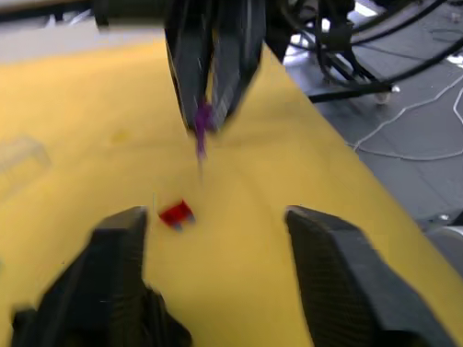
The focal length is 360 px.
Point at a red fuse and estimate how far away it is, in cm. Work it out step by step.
Pixel: (176, 213)
Edge pixels: (165, 223), (189, 208)
Apparent size = √((189 − 165)² + (223 − 208)²) = 28 px
Physical size ≈ 1.9 cm
Distance from the camera = focal length × physical size ÷ apparent size = 360 × 1.9 ÷ 28 = 24.4 cm
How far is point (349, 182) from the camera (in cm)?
23.6
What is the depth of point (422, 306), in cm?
6.0
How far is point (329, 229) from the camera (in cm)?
7.6
